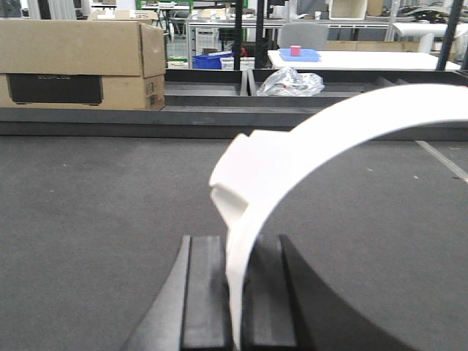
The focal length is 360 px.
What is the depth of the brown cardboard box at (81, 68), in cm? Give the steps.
True span ~ 21.6 cm
Edges: (81, 107), (83, 21)
Span in pixels = sqrt((83 - 81)**2 + (107 - 21)**2) = 86 px
Distance = focal length * true span / span in pixels = 360 * 21.6 / 86 = 90.4 cm
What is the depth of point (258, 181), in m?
0.097
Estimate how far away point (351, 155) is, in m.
0.890
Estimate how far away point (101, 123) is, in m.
0.967
